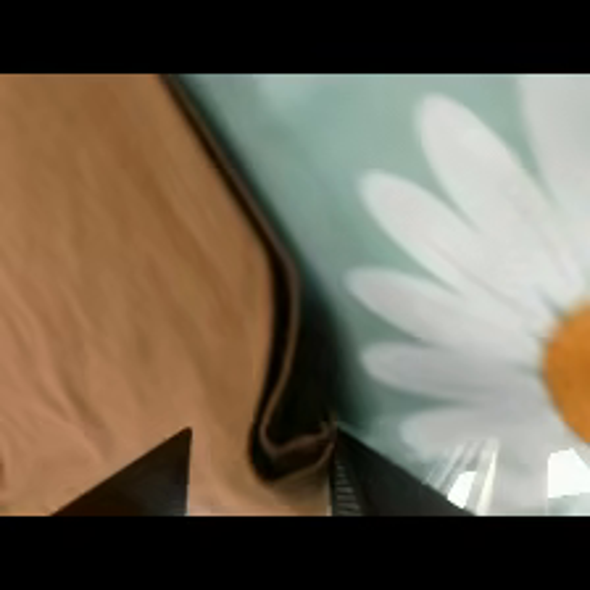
1. Which is closer: the spot at (198, 428), the spot at (356, 428)? Answer in a sentence.
Looking at the spot at (198, 428) and the spot at (356, 428), what sits nearer the lens is the spot at (356, 428).
2. What's the distance to the spot at (254, 101) from the camera position in inches? Answer in a sentence.
The photo places the spot at (254, 101) at a depth of 5.3in.
3. What's the depth of the spot at (272, 98) in this frame in inches? Answer in a sentence.
The range from the camera to the spot at (272, 98) is 5.2in.
4. Where along the depth axis is the spot at (380, 499), counting from the camera in inches? Answer in a sentence.
From the viewpoint of this photo, the spot at (380, 499) is 5.8in away.
5. Between the spot at (254, 101) and the spot at (362, 443), what's the distance in inches? Answer in a sentence.
distance from the spot at (254, 101) to the spot at (362, 443) is roughly 3.9in
